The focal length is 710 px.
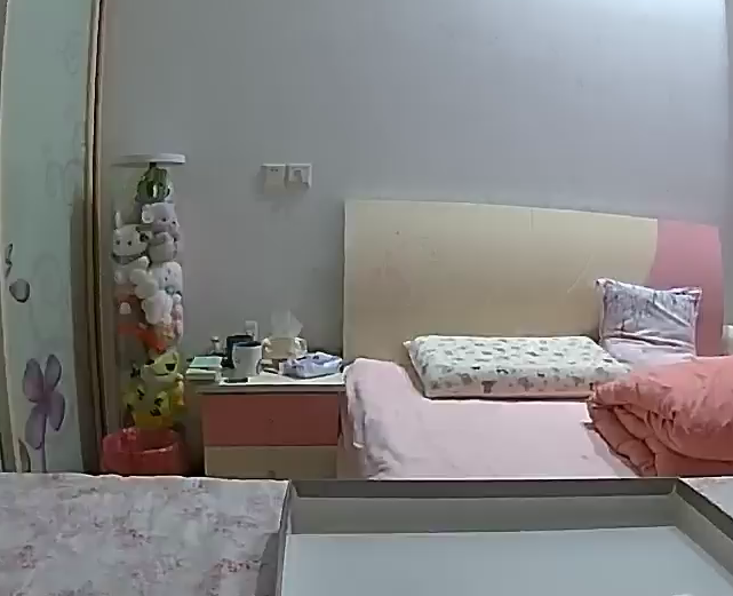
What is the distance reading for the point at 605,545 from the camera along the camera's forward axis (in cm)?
48.9

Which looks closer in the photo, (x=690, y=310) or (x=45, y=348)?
(x=45, y=348)

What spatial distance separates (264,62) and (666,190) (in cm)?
160.0

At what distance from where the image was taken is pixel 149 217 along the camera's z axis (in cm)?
223.1

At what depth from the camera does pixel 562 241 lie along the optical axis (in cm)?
252.0

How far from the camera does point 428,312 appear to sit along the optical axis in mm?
2484

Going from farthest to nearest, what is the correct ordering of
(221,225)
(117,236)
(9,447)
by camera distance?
1. (221,225)
2. (117,236)
3. (9,447)

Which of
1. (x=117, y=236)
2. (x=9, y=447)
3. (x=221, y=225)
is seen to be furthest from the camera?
(x=221, y=225)

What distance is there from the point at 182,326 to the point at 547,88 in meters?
1.594

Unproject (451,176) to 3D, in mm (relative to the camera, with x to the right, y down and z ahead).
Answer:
(305, -444, 2536)

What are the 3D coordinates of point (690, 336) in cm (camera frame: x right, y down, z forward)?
(120.9, 11.3, 244.9)

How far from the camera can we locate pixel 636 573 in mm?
443

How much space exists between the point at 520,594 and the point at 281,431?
1.825 m

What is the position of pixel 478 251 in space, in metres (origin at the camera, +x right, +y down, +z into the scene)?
(0.396, -0.171, 2.495)

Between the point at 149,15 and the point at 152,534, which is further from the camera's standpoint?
the point at 149,15

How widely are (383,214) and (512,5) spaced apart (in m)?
0.974

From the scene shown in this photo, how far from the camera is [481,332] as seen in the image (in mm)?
2502

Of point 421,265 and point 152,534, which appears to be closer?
point 152,534

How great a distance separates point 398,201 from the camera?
8.249 ft

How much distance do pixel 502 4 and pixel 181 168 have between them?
134.0 centimetres

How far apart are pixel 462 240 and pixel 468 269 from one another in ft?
0.339

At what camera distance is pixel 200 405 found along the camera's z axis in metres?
2.183

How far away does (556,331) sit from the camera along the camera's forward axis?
2.523 meters
